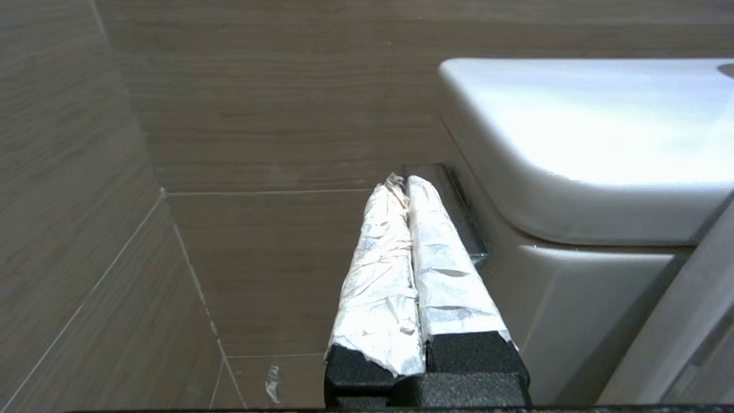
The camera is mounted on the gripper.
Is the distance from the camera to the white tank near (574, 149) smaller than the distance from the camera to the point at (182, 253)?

Yes

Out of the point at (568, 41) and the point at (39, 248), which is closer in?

The point at (39, 248)

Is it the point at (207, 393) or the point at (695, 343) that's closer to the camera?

The point at (695, 343)

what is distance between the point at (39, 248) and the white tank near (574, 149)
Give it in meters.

0.338 meters

